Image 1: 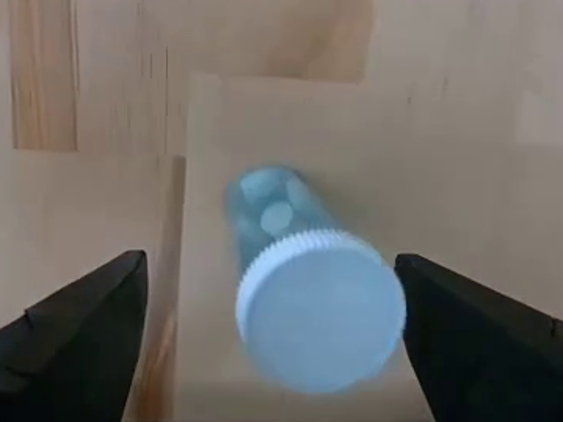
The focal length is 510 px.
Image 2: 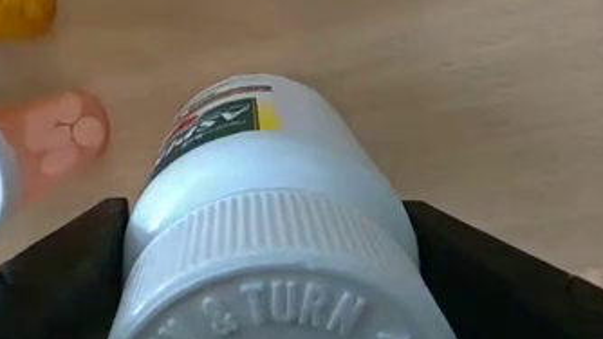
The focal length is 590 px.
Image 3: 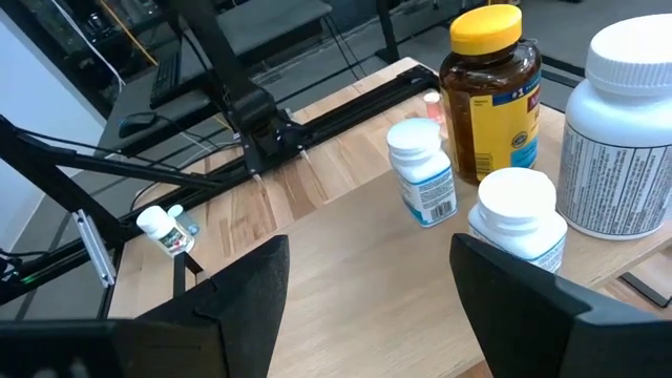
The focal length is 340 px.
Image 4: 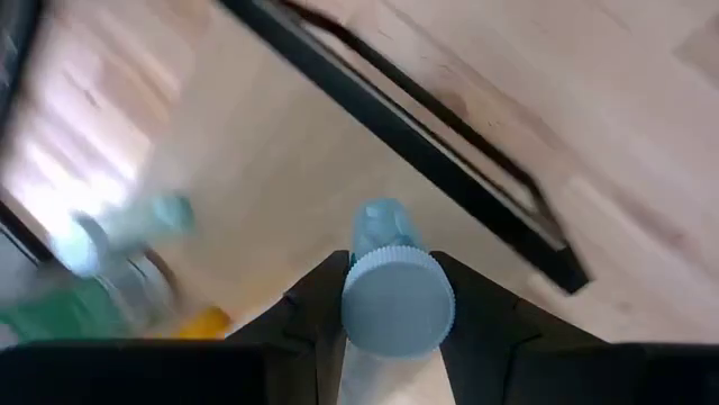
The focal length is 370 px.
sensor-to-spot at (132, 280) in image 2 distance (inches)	2.8
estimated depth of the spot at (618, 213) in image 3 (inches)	8.3
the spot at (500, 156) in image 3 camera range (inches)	10.6
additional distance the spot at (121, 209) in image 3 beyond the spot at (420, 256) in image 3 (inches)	21.4
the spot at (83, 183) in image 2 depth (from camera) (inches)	6.4
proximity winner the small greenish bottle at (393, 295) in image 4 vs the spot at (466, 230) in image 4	small greenish bottle at (393, 295) in image 4
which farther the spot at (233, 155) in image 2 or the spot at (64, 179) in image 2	spot at (64, 179) in image 2
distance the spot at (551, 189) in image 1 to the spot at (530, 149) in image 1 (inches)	0.6
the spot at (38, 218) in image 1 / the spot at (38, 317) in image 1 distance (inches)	2.6
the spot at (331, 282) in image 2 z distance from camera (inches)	2.5
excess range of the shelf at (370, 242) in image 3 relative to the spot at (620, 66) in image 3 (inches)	5.4
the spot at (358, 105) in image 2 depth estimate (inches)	6.1
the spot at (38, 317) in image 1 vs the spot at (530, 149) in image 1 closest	spot at (38, 317) in image 1
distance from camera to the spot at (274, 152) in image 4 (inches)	7.4
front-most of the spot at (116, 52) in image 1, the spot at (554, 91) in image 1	spot at (116, 52) in image 1
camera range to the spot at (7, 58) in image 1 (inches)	4.5
